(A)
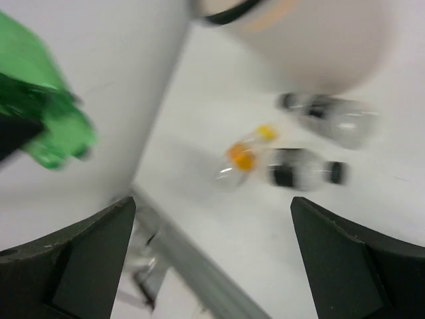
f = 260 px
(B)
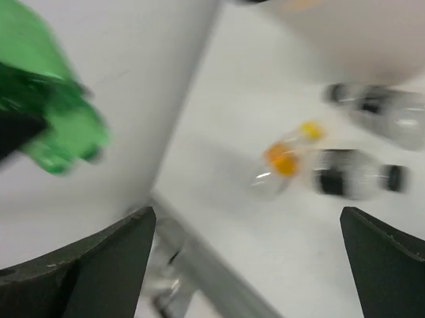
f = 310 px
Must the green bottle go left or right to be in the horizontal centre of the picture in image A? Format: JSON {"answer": "right"}
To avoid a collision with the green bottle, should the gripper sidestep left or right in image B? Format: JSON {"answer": "right"}
